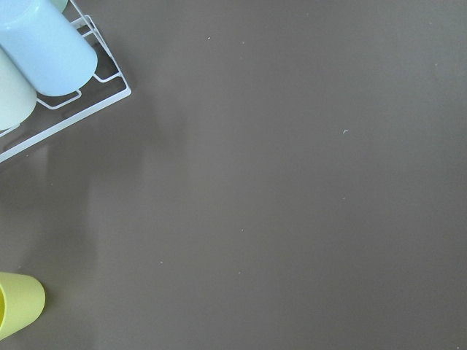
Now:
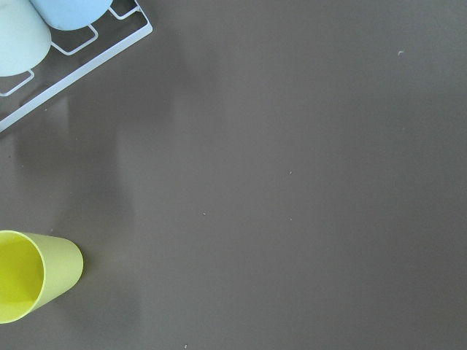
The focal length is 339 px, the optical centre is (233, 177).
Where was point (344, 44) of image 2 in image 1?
[296, 119]
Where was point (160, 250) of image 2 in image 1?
[117, 293]
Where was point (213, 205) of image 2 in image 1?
[169, 255]
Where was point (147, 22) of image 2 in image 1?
[127, 87]
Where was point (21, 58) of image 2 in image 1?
[7, 118]
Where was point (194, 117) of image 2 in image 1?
[160, 173]
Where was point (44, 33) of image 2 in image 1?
[30, 97]
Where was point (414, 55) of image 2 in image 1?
[356, 134]
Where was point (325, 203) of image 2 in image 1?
[269, 260]
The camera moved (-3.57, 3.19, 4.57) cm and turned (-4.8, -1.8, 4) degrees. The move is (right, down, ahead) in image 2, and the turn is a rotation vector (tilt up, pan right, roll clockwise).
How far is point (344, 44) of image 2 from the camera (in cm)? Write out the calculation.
Match in image 1: (296, 119)
Lens distortion: small
Corrected for the turn = (296, 119) rotated by (4.8, 1.8, -4) degrees = (303, 84)
Disparity in x = 303 − 344 = -41 px
Pixels from centre = 303 − 233 = 70 px
Depth = (focal length × move right − pixels from centre × move ahead) ÷ disparity = (339 × (-3.57) − 70 × 4.57) ÷ (-41) = (-1210.23 − 319.9) ÷ (-41) = -1530.13 ÷ (-41) = 37.3 cm
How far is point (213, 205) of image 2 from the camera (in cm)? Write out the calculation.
Match in image 1: (169, 255)
Lens distortion: small
Corrected for the turn = (169, 255) rotated by (4.8, 1.8, -4) degrees = (185, 229)
Disparity in x = 185 − 213 = -28 px
Pixels from centre = 185 − 233 = -48 px
Depth = (focal length × move right − pixels from centre × move ahead) ÷ disparity = (339 × (-3.57) − (-48) × 4.57) ÷ (-28) = (-1210.23 − (-219.36)) ÷ (-28) = -990.87 ÷ (-28) = 35.4 cm
